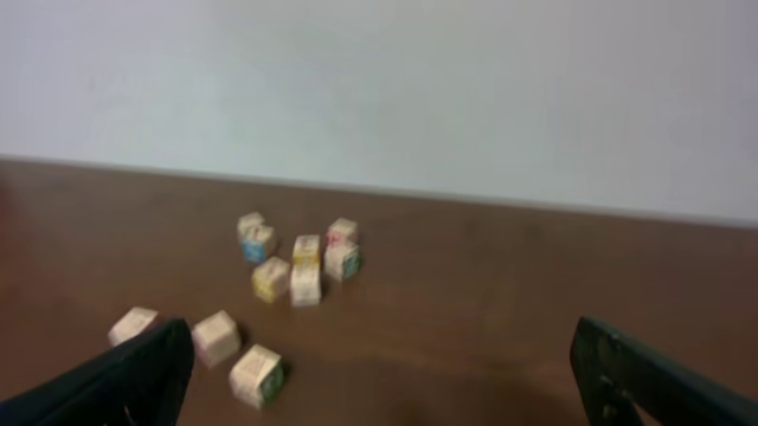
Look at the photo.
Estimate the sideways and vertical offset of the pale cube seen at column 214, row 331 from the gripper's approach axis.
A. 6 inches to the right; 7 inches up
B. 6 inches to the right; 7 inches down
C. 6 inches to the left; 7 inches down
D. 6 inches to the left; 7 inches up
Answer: C
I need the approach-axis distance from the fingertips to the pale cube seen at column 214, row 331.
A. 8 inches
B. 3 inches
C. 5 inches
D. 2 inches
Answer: A
